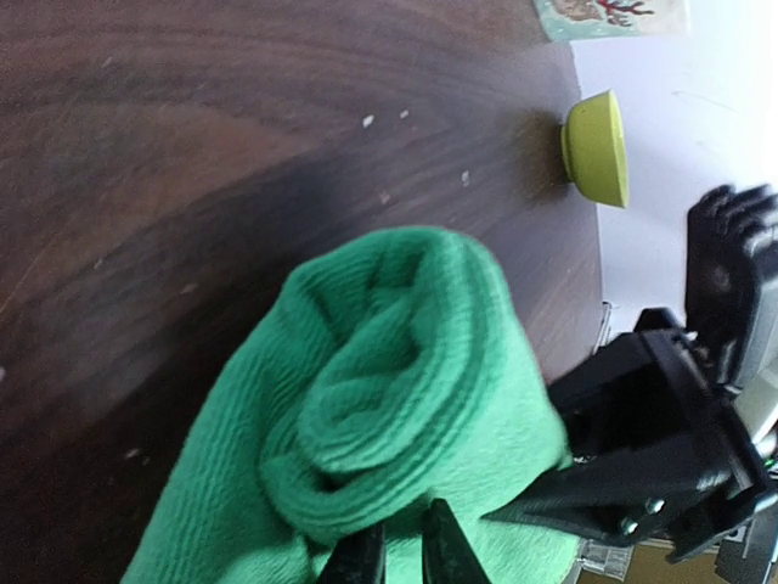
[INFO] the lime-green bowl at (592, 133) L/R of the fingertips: right
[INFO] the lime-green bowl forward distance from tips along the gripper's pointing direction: 26.3 centimetres
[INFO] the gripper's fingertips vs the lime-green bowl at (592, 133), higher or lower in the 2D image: lower
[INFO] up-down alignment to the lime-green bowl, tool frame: up: 9.5 centimetres
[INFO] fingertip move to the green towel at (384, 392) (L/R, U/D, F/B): left: 0.4 centimetres; up: 3.8 centimetres; forward: 0.2 centimetres
